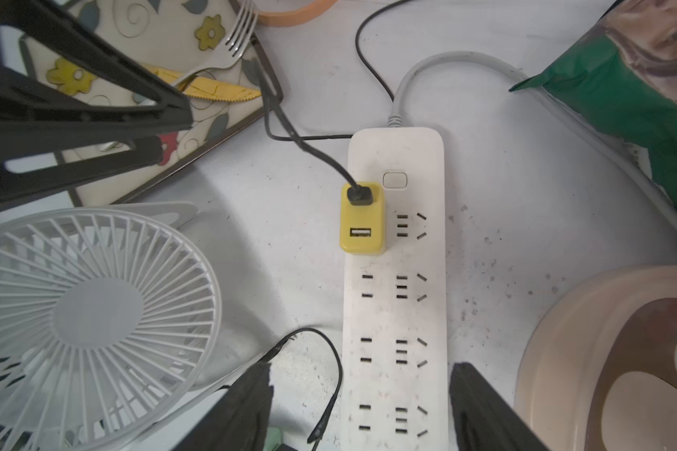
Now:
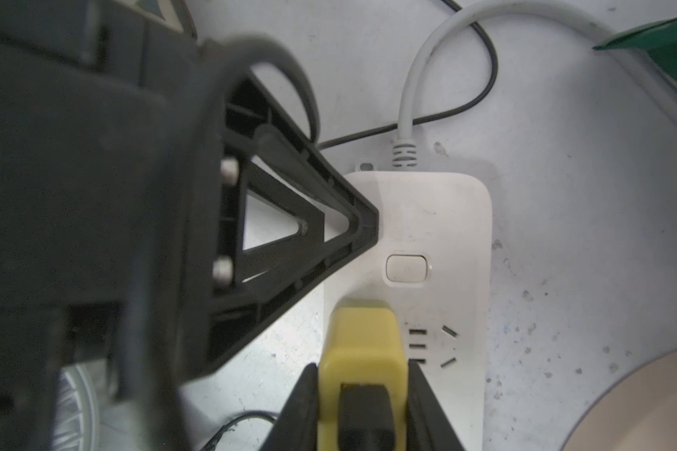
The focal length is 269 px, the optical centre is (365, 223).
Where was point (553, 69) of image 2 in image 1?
[490, 102]
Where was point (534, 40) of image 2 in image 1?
[476, 87]
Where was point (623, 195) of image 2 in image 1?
[544, 173]
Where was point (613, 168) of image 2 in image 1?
[535, 157]
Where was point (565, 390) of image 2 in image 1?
[522, 307]
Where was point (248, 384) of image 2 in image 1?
[302, 307]
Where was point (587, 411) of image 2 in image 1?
[540, 323]
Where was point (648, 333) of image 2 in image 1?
[576, 264]
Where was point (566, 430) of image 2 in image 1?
[527, 337]
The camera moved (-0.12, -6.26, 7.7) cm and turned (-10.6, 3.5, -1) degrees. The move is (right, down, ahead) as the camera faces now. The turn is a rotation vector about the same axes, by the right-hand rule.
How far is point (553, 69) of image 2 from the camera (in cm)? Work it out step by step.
Match in image 1: (490, 102)
Lens distortion: small, but non-square pixels can throw off triangulation
Depth by eye ≈ 13.7 cm
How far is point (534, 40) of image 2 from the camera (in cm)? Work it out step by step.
Match in image 1: (476, 87)
Lens distortion: small, but non-square pixels can throw off triangulation
Depth by eye ≈ 13.7 cm
